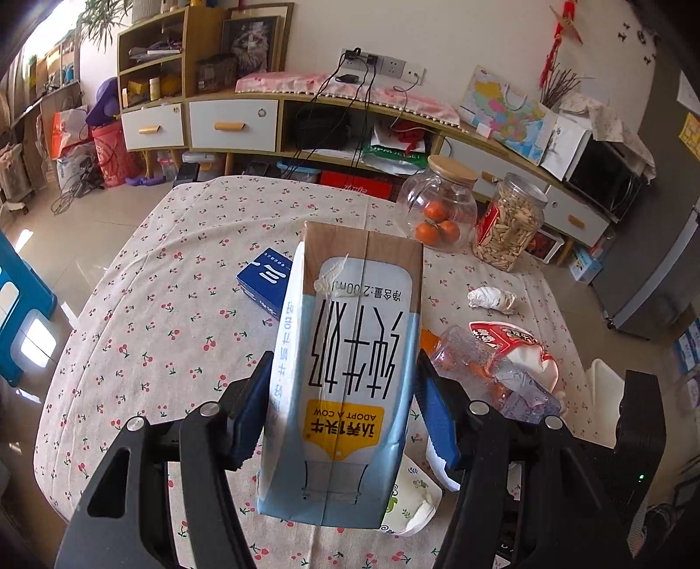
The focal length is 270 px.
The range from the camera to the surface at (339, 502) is 76 mm.
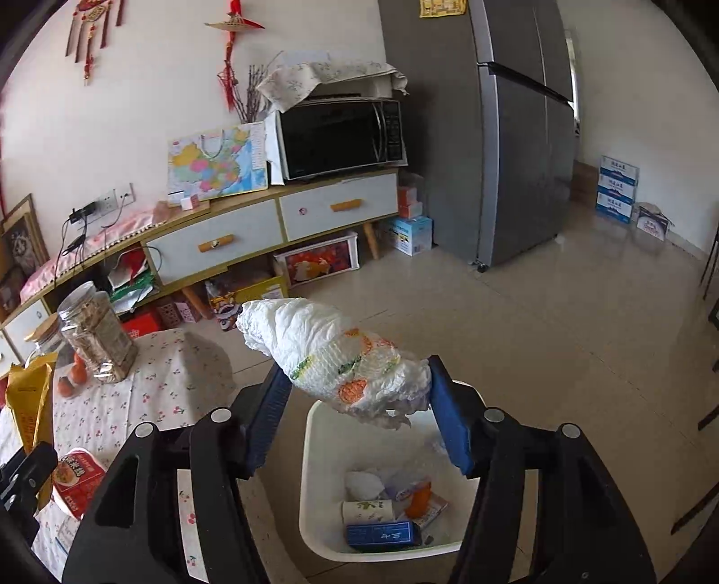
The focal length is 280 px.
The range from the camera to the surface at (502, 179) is 815 mm.
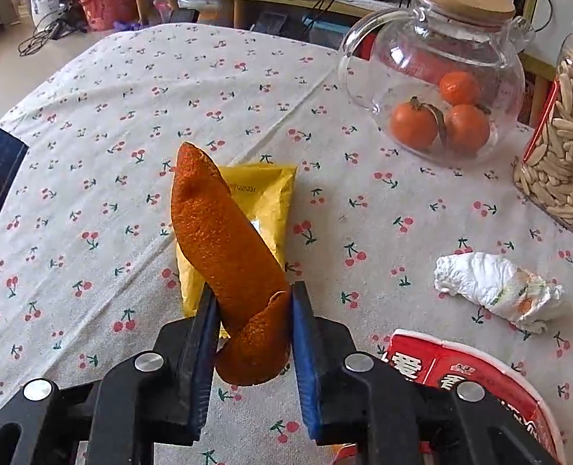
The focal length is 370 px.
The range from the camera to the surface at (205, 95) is 327 mm.
